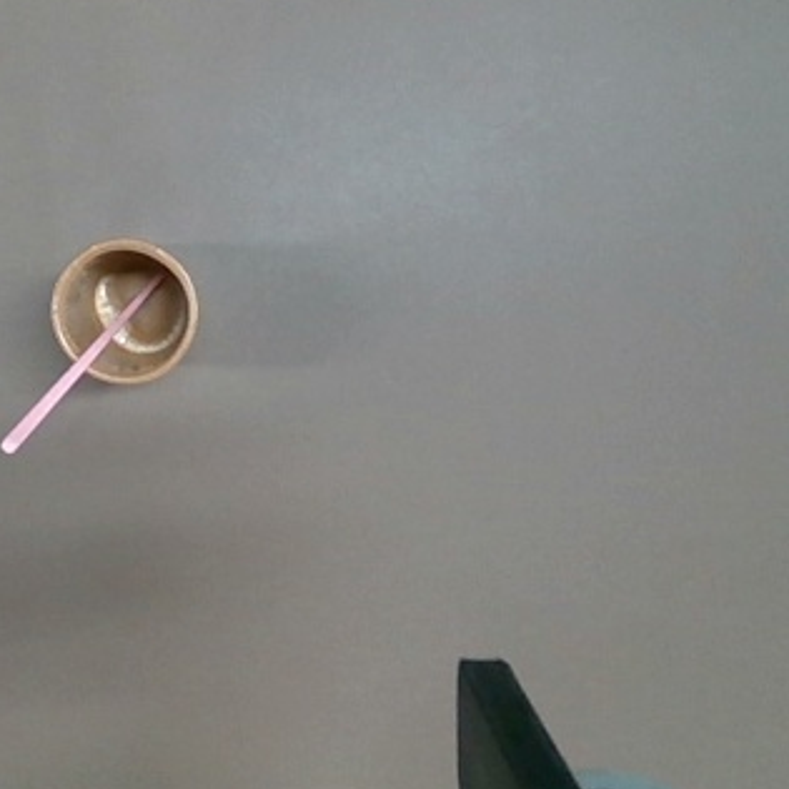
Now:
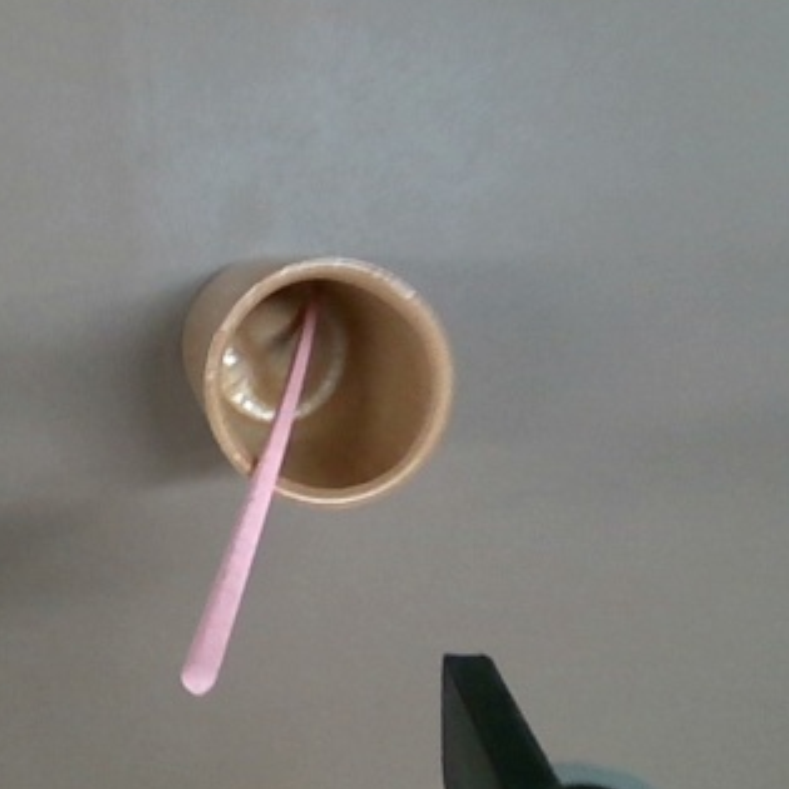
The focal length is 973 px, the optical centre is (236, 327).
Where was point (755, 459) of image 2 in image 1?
[486, 376]
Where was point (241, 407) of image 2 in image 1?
[117, 340]
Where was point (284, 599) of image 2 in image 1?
[159, 472]
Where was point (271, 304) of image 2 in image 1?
[137, 274]
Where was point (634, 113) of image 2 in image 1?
[384, 141]
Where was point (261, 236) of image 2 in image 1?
[134, 232]
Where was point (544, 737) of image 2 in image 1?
[344, 571]
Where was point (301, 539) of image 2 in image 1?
[169, 431]
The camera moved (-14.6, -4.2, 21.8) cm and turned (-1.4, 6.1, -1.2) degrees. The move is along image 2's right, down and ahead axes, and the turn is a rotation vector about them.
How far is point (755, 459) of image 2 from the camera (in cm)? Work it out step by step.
Same point in image 1: (486, 376)
Lens distortion: small
Without the rotation = (486, 376) rotated by (1.4, -6.1, 1.2) degrees = (377, 355)
Parallax in x = 377 - 755 = -378 px
Pixels from centre = 377 - 236 = 141 px
Depth = (focal length * move right - pixels from centre * move ahead) / parallax = (973 * (-14.6) - 141 * 21.8) / (-378) = (-14205.8 - 3073.8) / (-378) = -17279.6 / (-378) = 45.7 cm
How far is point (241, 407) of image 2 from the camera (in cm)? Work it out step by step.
Same point in image 1: (117, 340)
Lens distortion: small
Without the rotation = (117, 340) rotated by (1.4, -6.1, 1.2) degrees = (10, 313)
Parallax in x = 10 - 241 = -231 px
Pixels from centre = 10 - 236 = -226 px
Depth = (focal length * move right - pixels from centre * move ahead) / parallax = (973 * (-14.6) - (-226) * 21.8) / (-231) = (-14205.8 - (-4926.8)) / (-231) = -9279 / (-231) = 40.2 cm
